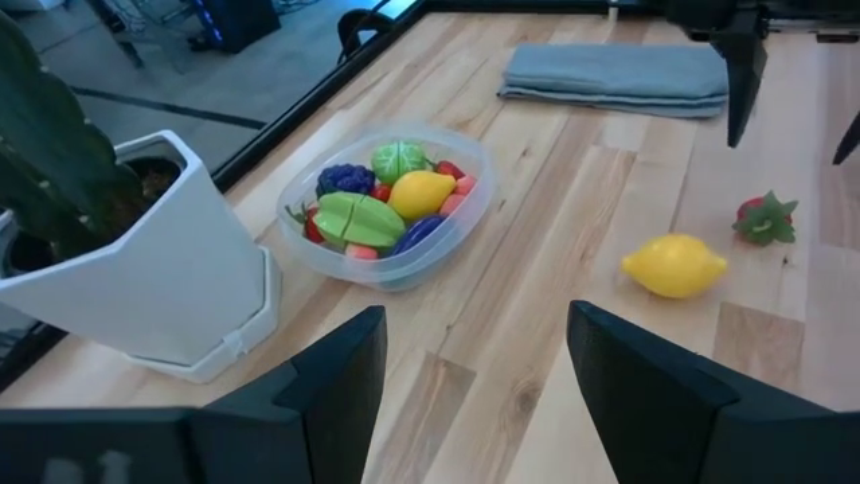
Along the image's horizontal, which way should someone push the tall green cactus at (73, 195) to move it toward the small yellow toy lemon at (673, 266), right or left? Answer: right
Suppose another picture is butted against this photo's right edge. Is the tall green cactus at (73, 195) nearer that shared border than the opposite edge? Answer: no
